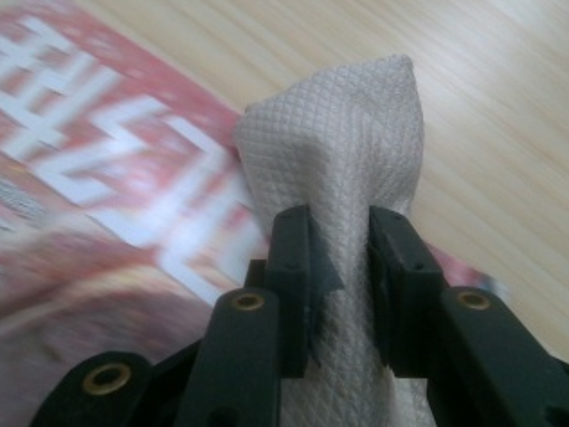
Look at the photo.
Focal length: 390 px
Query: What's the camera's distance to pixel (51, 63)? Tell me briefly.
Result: About 0.131m from the camera.
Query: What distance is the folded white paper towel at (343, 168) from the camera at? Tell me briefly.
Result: About 0.093m from the camera.
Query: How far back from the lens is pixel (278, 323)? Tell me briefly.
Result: It's about 0.064m away.
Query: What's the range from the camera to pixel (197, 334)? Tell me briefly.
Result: Close to 0.104m.
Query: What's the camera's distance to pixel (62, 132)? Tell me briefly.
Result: It's about 0.120m away.
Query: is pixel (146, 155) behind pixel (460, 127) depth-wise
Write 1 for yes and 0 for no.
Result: 0
